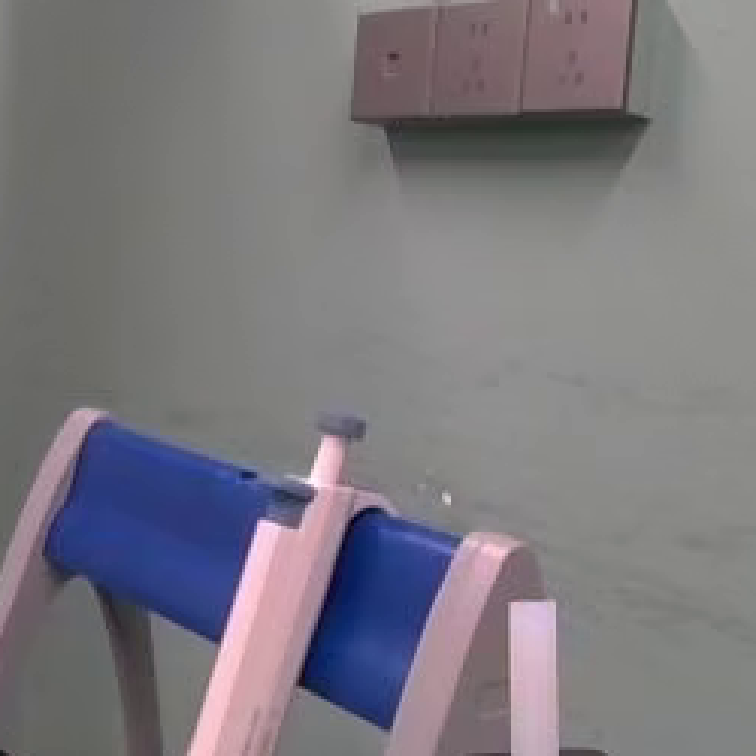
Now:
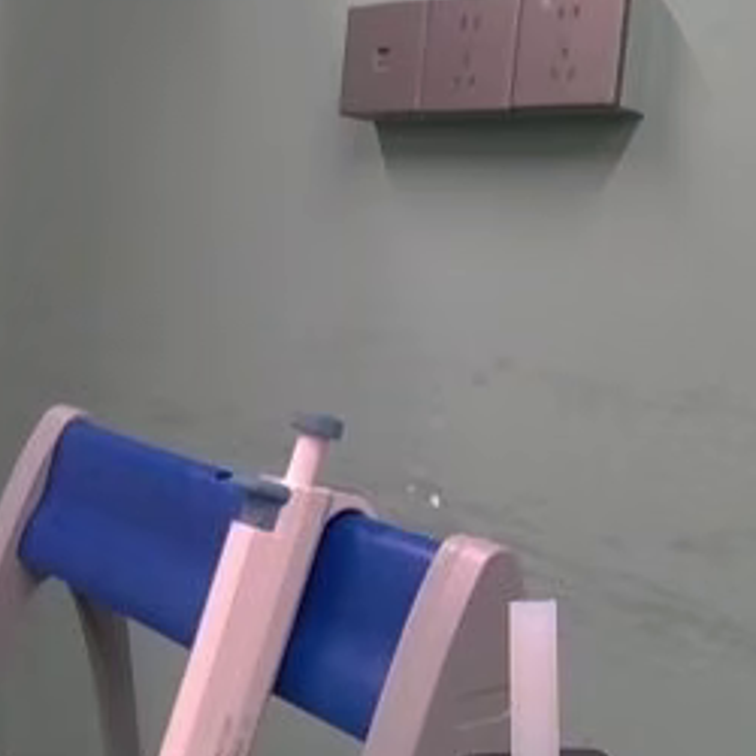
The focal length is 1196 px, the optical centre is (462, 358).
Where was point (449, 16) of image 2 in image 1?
[458, 23]
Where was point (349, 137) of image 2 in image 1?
[358, 142]
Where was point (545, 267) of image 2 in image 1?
[554, 269]
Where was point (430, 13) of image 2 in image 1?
[440, 20]
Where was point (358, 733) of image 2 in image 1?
[383, 724]
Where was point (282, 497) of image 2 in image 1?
[308, 496]
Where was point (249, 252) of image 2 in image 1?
[261, 255]
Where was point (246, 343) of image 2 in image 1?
[258, 345]
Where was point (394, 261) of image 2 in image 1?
[405, 264]
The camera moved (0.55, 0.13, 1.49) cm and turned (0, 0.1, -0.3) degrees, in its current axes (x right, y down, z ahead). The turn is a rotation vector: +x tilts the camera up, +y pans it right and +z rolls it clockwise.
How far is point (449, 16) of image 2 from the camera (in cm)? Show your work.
Same point in image 1: (458, 23)
Lens distortion: small
Without the rotation = (458, 23) rotated by (0, -0.1, 0.3) degrees = (458, 23)
Shift in x = 458 - 449 = 9 px, too small to triangulate
Depth ≈ 86.1 cm
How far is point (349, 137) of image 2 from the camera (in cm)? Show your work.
Same point in image 1: (358, 142)
Lens distortion: small
Without the rotation = (358, 142) rotated by (0, -0.1, 0.3) degrees = (357, 141)
Shift in x = 357 - 349 = 8 px, too small to triangulate
Depth ≈ 98.0 cm
